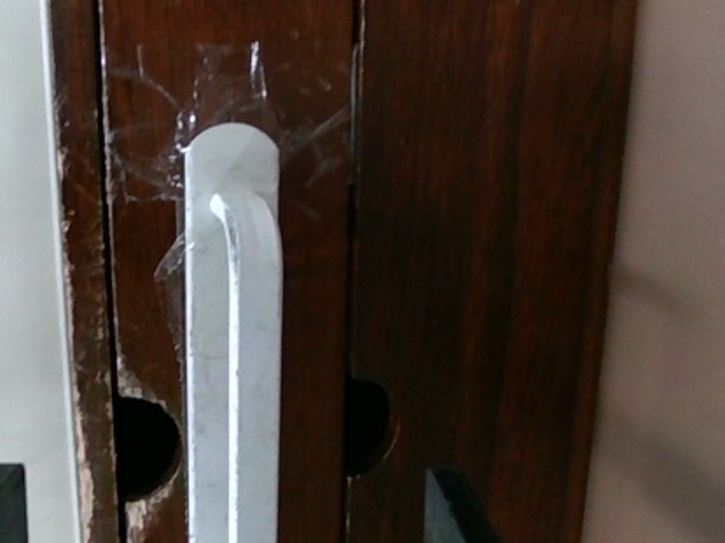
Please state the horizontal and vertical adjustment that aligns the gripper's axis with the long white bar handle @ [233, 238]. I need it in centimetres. Go 0.2 centimetres right and 4.4 centimetres up.
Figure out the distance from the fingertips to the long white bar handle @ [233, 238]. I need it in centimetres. The gap is 5.7 centimetres.
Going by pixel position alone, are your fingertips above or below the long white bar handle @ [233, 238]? In the picture, the fingertips are below the long white bar handle @ [233, 238].
